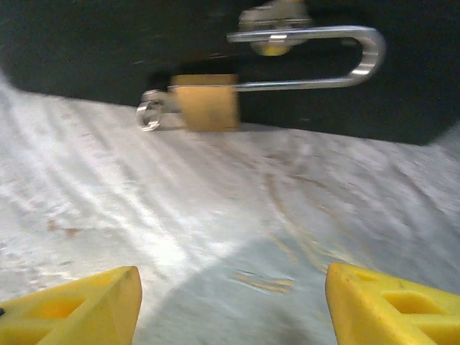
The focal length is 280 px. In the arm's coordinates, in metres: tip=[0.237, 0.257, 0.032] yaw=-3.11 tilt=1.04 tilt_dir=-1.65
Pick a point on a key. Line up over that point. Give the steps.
Key: pixel (151, 115)
Where the gripper would land: (227, 288)
Error right in the picture ~ -0.038 m
Error up in the picture ~ 0.075 m
Picture right, in the arm's axes = (cos(yaw), sin(yaw)) = (cos(-3.11), sin(-3.11)) = (-1.000, -0.032)
Picture up, in the arm's axes = (-sin(yaw), cos(yaw)) = (0.032, -1.000)
Move = error right * picture right + error up * picture up = -0.038 * (-1.000, -0.032) + 0.075 * (0.032, -1.000) = (0.040, -0.074) m
Target = tip + move = (0.237, 0.257) + (0.040, -0.074) = (0.277, 0.183) m
Distance to move = sqrt(0.040**2 + (-0.074)**2) = 0.084 m
Already lined up (within 0.02 m)? 0.084 >= 0.02, so no
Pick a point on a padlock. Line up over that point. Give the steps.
Padlock: pixel (207, 100)
Where the gripper would land: (227, 288)
Error right in the picture ~ -0.013 m
Error up in the picture ~ 0.069 m
Picture right, in the arm's axes = (cos(yaw), sin(yaw)) = (cos(-3.11), sin(-3.11)) = (-1.000, -0.032)
Picture up, in the arm's axes = (-sin(yaw), cos(yaw)) = (0.032, -1.000)
Move = error right * picture right + error up * picture up = -0.013 * (-1.000, -0.032) + 0.069 * (0.032, -1.000) = (0.015, -0.069) m
Target = tip + move = (0.237, 0.257) + (0.015, -0.069) = (0.252, 0.188) m
Distance to move = sqrt(0.015**2 + (-0.069)**2) = 0.071 m
Already lined up (within 0.02 m)? 0.071 >= 0.02, so no
